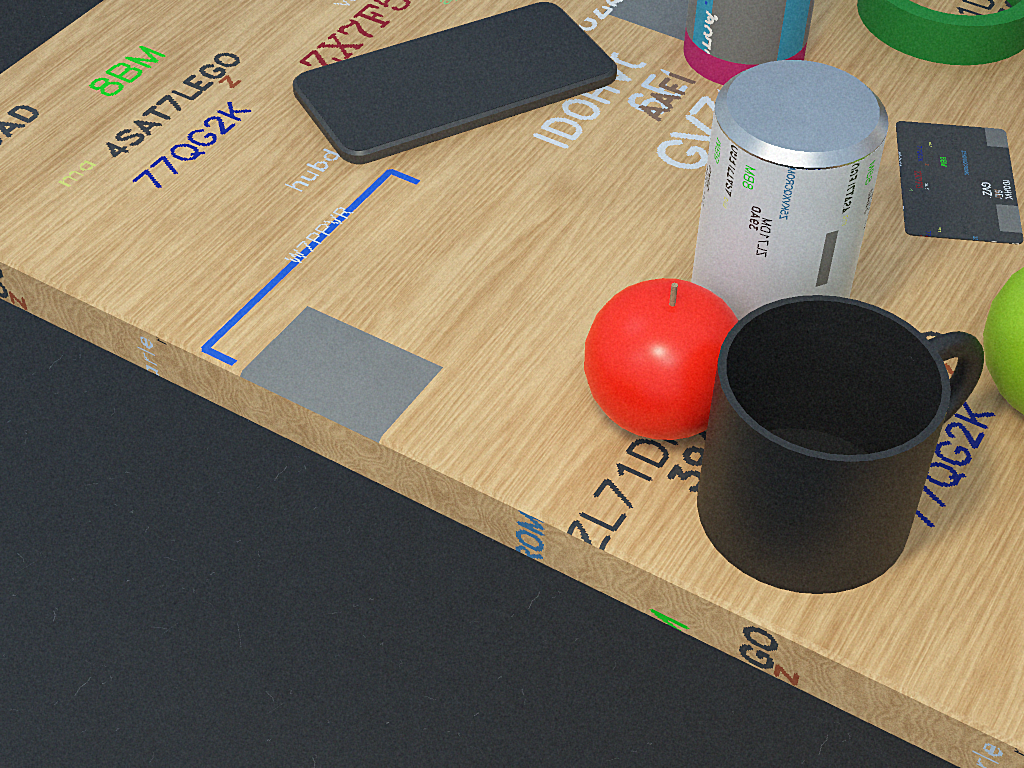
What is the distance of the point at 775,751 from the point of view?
4.680 feet

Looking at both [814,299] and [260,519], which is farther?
[260,519]

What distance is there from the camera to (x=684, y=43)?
858mm

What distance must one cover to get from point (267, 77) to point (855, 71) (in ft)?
0.99

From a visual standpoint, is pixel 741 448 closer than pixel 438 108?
Yes

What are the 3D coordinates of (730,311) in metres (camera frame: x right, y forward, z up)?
(0.086, 0.653, 0.029)

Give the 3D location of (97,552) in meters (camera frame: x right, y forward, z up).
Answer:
(-0.391, 1.561, -0.159)

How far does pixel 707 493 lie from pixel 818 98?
157mm

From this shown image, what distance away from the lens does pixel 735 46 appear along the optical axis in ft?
2.70

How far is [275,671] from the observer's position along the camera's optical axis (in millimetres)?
1473

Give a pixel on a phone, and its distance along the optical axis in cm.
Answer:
[452,81], 82.5 cm

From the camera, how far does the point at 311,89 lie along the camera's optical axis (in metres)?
0.82

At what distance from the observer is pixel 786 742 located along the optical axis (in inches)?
56.41

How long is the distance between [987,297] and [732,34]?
7.41 inches

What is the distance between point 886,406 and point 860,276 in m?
0.12

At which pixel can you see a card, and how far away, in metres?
[957,183], 0.789 metres

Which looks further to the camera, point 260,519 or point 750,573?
point 260,519

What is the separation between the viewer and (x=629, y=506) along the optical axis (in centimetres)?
64.9

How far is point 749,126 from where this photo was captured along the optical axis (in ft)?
2.03
